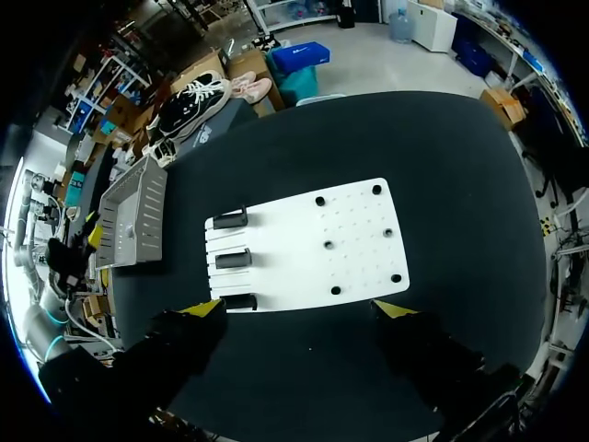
Which lies at the greater depth: the box or the board?
the box
Planning a pinch grasp: is the board narrower than the 80 millimeters finger gap? Write 1 for yes and 0 for no.
0
Please determine how far apart the box near (139, 215) and the board near (360, 266) are.
406 millimeters
